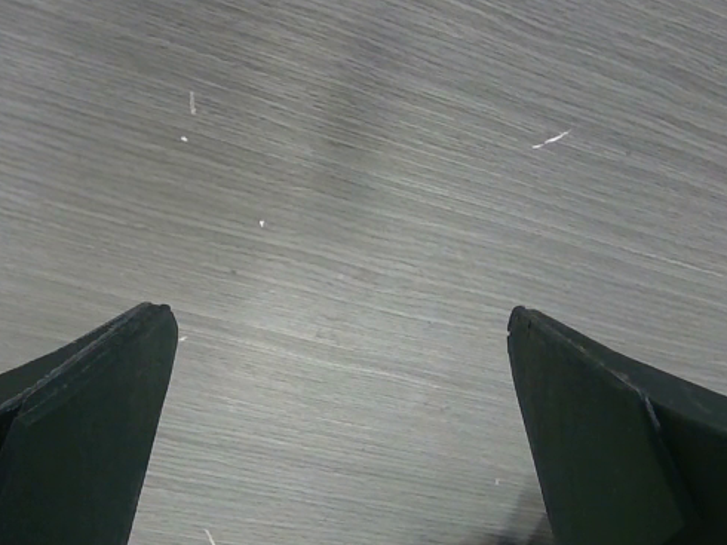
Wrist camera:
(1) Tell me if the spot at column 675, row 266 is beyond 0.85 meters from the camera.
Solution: no
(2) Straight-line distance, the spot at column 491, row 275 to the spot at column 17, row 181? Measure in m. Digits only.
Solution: 0.245
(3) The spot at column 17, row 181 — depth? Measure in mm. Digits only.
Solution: 270
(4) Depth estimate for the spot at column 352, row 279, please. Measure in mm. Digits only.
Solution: 311
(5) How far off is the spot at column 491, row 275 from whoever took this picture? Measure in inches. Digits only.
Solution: 12.7
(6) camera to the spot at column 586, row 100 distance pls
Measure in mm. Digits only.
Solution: 309
